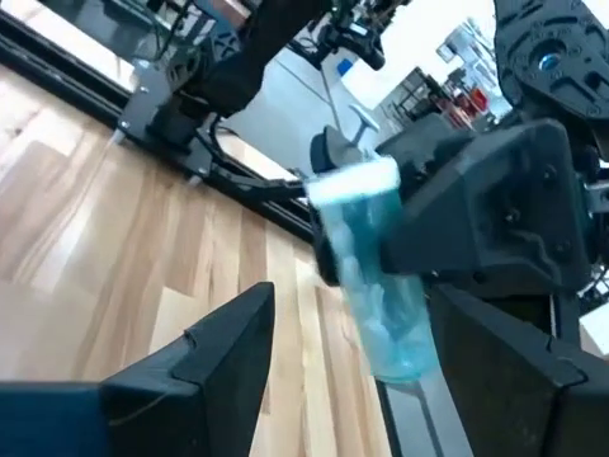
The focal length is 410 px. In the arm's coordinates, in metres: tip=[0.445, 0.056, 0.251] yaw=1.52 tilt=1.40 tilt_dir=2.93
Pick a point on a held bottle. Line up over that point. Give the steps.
Held bottle: at (373, 286)
Where the gripper would land: below the image
Gap right in the image: about 0.005 m
Gap up in the image: about 0.011 m
Image right, in the arm's axes = (cos(yaw), sin(yaw)) = (cos(1.52), sin(1.52)) = (0.051, 0.999)
Image up, in the arm's axes = (-sin(yaw), cos(yaw)) = (-0.999, 0.051)
Move = gap right * image right + gap up * image up = 0.005 * (0.051, 0.999) + 0.011 * (-0.999, 0.051) = (-0.011, 0.006) m
New position = tip + move = (0.445, 0.056) + (-0.011, 0.006) = (0.434, 0.062) m
Distance to move = sqrt((-0.011)^2 + 0.006^2) = 0.013 m
Lined up to begin with (within 0.02 m)? 0.013 < 0.02, so yes
